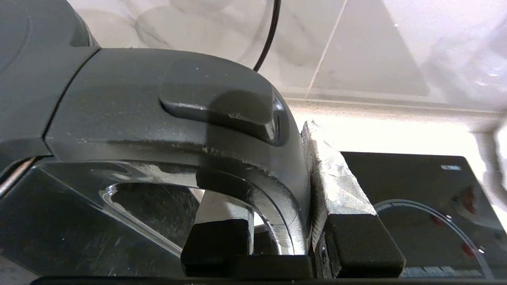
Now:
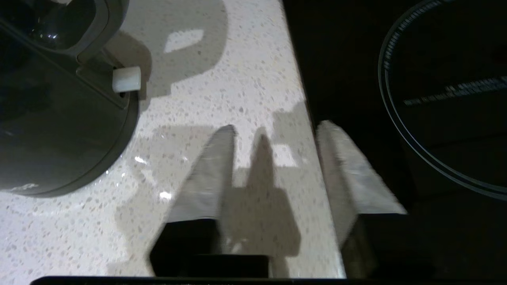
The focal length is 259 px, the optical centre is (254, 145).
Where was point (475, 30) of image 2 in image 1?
[413, 230]
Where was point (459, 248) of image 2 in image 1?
out of view
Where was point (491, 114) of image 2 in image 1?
out of view
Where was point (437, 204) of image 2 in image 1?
out of view
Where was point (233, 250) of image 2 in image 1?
out of view
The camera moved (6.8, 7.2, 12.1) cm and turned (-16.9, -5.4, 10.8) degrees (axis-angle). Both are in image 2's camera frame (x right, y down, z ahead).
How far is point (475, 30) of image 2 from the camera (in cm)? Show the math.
Match in image 1: (413, 230)
Lens distortion: small
Corrected for the turn = (413, 230) rotated by (16.9, 5.4, -10.8) degrees = (449, 120)
Parallax in y = 120 - 30 = 90 px
Pixels from centre = 120 - 145 = -25 px
Depth = (focal length · move down - pixels from centre · move ahead) / parallax = (259 · 7.2 - (-25) · 12.1) / 90 = (1864.8 - (-302.5)) / 90 = 2167.3 / 90 = 24.1 cm
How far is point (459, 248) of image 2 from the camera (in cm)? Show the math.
Match in image 1: out of view, so can't triangulate
Estimated depth ≈ 18.2 cm
